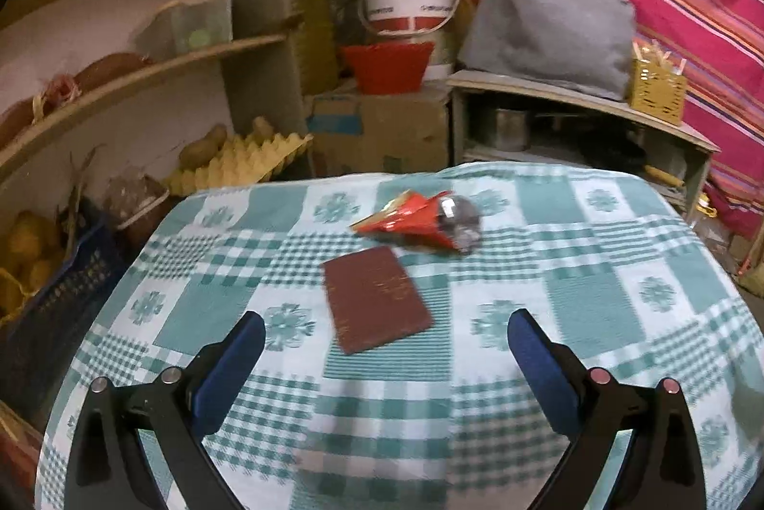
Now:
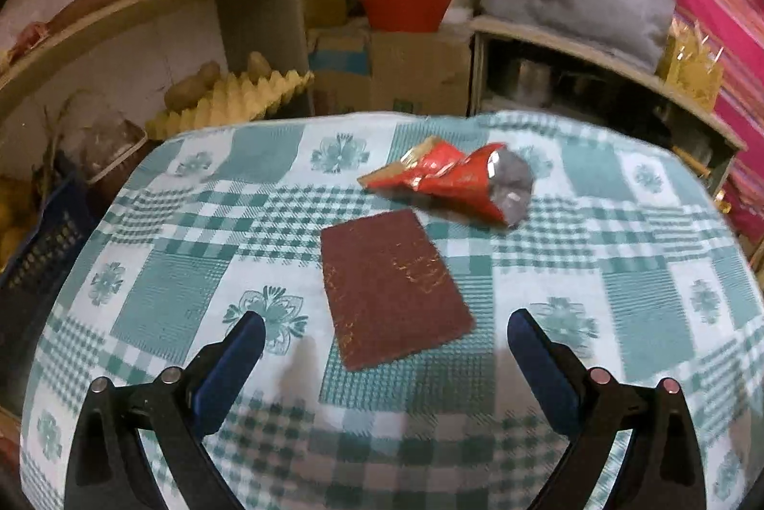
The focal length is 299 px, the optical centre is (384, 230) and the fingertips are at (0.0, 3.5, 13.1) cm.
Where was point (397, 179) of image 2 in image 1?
[377, 224]
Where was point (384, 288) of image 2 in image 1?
[368, 299]
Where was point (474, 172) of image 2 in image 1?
[428, 215]
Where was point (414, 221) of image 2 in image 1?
[391, 253]
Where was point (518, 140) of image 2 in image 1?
[478, 186]
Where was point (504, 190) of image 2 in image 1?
[459, 226]
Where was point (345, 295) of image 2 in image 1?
[341, 304]
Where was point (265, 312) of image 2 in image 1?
[283, 320]
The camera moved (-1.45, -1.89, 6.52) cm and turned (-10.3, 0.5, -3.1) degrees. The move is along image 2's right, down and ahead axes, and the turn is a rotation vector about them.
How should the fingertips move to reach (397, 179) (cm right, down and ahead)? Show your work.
In image 1: (377, 224)
Lens distortion: small
With the camera's turn undone = (377, 224) rotated by (10.3, -0.5, 3.1) degrees = (376, 169)
Disparity in x = 376 − 397 = -21 px
Pixels from centre = 376 − 384 = -8 px
Depth = (focal length × move right − pixels from centre × move ahead) ÷ disparity = (299 × (-1.45) − (-8) × 6.52) ÷ (-21) = (-433.55 − (-52.16)) ÷ (-21) = -381.39 ÷ (-21) = 18.2 cm
Right of the camera = (x − centre x) × depth ÷ focal length = (397 − 384) × 18.2 ÷ 299 = 0.8 cm
Down from the camera = (y − centre y) × depth ÷ focal length = (179 − 230) × 18.2 ÷ 299 = -3.1 cm
Offset = (right, down, depth) − fingertips = (0.8, -3.1, 18.2) − (0.0, 3.5, 13.1) = (0.8, -6.6, 5.1) cm
Would the fingertips close on that exact spot? no
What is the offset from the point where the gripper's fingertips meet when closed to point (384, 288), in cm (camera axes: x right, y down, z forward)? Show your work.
In image 1: (368, 299)
Lens distortion: small
With the camera's turn undone = (368, 299) rotated by (10.3, -0.5, 3.1) degrees = (364, 243)
Disparity in y = 243 − 288 = -45 px
Pixels from centre = 243 − 230 = 13 px
Depth = (focal length × move down − pixels from centre × move ahead) ÷ disparity = (299 × (-1.89) − 13 × 6.52) ÷ (-45) = (-565.11 − 84.76) ÷ (-45) = -649.87 ÷ (-45) = 14.4 cm
Right of the camera = (x − centre x) × depth ÷ focal length = (384 − 384) × 14.4 ÷ 299 = 0.0 cm
Down from the camera = (y − centre y) × depth ÷ focal length = (288 − 230) × 14.4 ÷ 299 = 2.8 cm
Offset = (right, down, depth) − fingertips = (0.0, 2.8, 14.4) − (0.0, 3.5, 13.1) = (0.0, -0.7, 1.3) cm
Would the fingertips close on that exact spot? maybe
